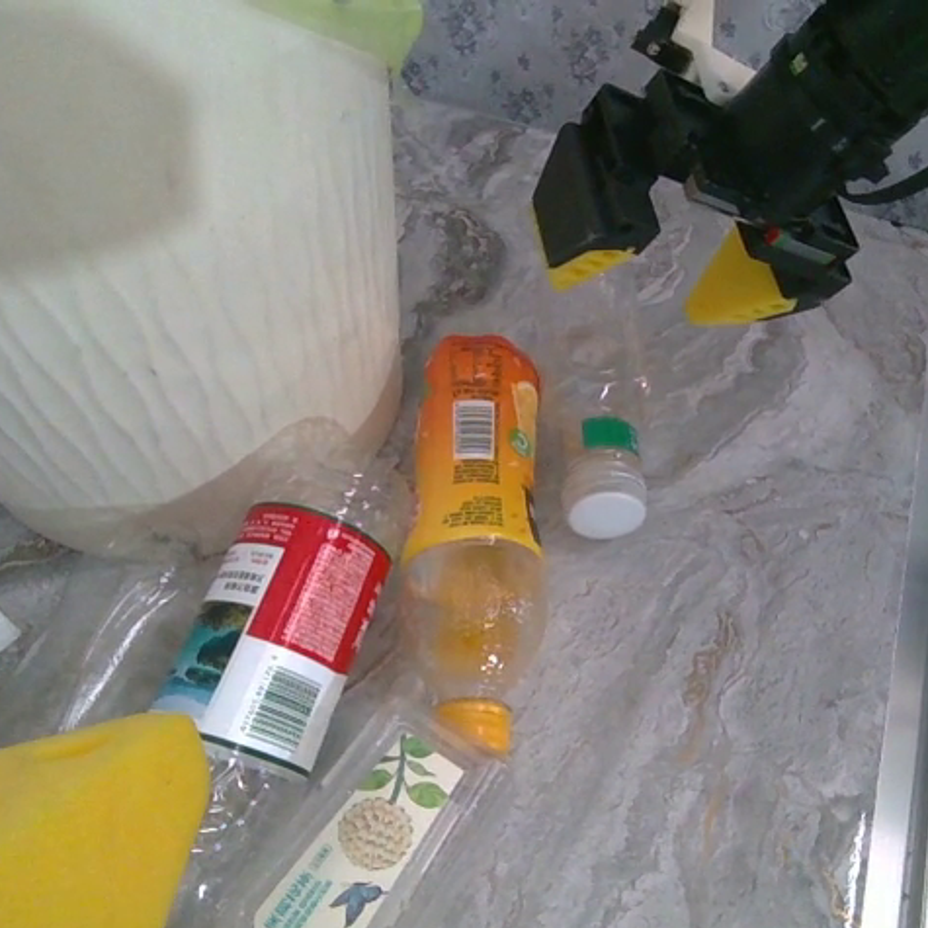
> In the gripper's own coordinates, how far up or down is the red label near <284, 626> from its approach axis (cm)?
10.0 centimeters down
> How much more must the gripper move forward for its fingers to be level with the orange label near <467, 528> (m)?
roughly 0.206 meters
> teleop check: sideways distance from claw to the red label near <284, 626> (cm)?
10.9 centimeters left
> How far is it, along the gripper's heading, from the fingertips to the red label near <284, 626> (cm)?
roughly 15.7 centimeters
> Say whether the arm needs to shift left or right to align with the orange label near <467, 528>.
left
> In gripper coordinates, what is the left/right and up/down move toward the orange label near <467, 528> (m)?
0.048 meters left and 0.087 meters down
